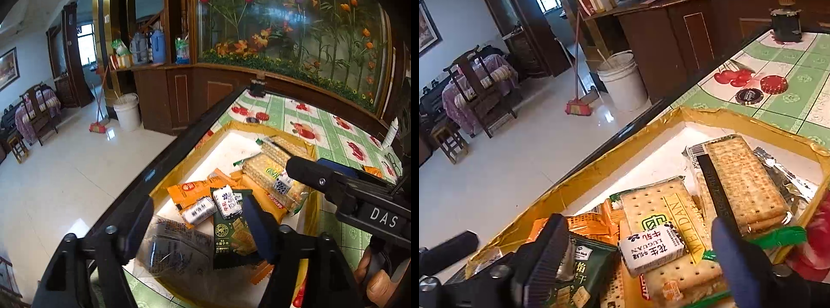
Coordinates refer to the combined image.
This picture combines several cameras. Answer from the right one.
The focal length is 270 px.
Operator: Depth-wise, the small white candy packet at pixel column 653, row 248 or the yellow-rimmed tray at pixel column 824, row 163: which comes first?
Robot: the small white candy packet
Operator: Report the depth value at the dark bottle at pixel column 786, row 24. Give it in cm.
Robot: 39.3 centimetres
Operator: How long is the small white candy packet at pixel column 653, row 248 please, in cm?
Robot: 3.4 centimetres
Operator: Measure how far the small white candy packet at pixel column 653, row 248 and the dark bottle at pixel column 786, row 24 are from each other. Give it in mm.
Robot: 464 millimetres
